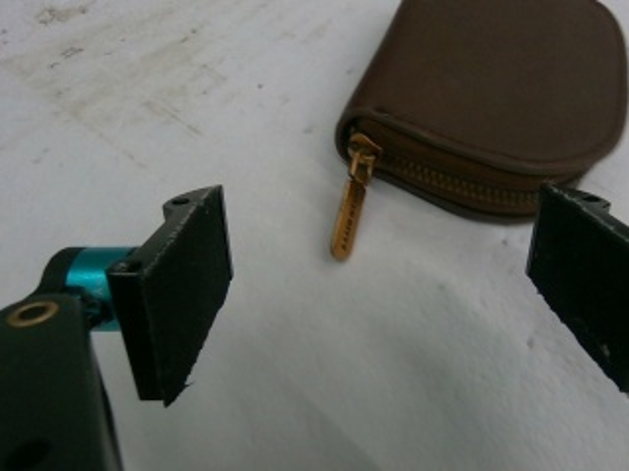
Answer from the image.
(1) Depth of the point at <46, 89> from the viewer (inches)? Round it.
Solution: 7 inches
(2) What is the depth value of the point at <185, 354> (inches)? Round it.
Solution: 3 inches
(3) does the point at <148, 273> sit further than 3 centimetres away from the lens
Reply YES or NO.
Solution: YES
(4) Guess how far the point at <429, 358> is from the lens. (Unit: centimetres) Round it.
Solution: 11 centimetres
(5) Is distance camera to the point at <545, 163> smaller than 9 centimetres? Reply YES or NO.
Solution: NO
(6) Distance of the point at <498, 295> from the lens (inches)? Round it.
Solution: 5 inches
